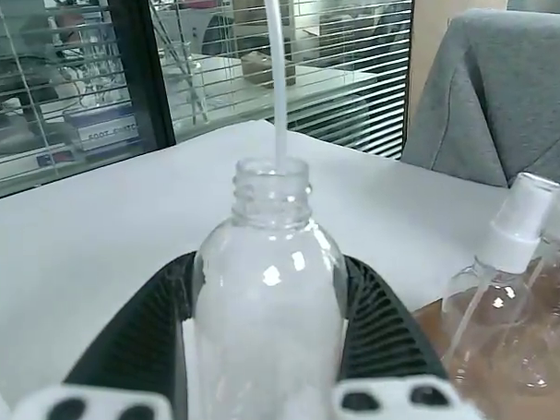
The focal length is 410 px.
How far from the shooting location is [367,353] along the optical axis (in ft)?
0.301

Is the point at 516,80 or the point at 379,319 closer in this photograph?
the point at 379,319

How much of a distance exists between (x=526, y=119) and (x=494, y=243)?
13.51 inches

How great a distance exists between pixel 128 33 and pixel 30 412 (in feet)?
2.934

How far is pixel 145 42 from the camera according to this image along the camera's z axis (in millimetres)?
836

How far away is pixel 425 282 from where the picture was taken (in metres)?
0.395

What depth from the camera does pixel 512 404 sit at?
26.1 centimetres

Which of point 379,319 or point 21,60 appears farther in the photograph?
point 21,60

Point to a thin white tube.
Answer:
[278, 74]

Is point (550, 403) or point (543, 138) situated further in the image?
point (543, 138)

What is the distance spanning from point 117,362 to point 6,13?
2.848 ft

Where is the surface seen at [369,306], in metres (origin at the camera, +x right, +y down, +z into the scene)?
(0.023, 0.025, 0.108)

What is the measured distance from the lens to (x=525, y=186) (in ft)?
0.578

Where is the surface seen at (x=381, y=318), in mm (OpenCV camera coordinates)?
(25, 27, 103)

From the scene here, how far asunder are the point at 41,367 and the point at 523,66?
536 millimetres

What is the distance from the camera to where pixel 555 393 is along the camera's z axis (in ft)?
0.875

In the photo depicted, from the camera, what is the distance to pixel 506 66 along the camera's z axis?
45.3 centimetres

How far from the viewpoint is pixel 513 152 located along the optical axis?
1.606 feet
